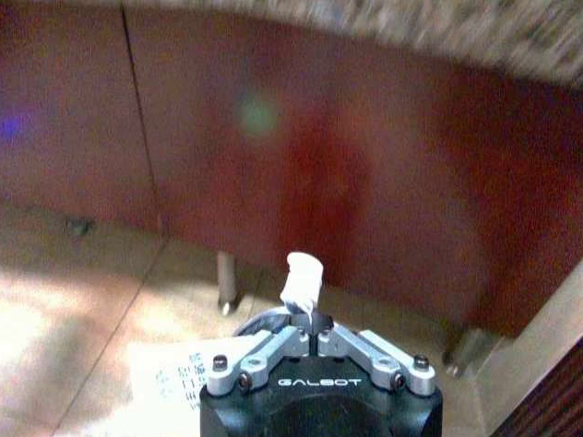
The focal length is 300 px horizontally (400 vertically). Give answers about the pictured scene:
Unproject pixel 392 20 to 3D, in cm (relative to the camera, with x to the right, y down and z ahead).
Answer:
(11.2, -16.5, 33.5)

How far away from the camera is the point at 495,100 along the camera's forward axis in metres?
0.412

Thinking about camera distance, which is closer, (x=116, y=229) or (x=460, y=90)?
(x=460, y=90)

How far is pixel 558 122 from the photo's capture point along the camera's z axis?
407 millimetres

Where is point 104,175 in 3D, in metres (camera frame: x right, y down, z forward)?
(-0.387, -0.066, 0.624)

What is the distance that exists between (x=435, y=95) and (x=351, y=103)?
4.63 inches

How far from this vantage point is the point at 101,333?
724 millimetres

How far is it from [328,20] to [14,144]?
2.245ft

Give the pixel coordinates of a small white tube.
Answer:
[303, 281]

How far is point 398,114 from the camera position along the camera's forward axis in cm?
44.9

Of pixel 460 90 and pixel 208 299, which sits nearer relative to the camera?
pixel 460 90

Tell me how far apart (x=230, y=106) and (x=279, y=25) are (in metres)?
0.132

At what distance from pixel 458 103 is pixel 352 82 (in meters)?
0.151

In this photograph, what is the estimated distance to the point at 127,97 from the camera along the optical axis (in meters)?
0.531

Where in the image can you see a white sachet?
(182, 382)

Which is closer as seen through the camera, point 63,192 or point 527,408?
point 527,408

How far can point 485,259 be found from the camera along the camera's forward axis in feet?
1.744

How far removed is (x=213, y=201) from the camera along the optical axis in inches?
23.56

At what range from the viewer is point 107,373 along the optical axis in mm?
665
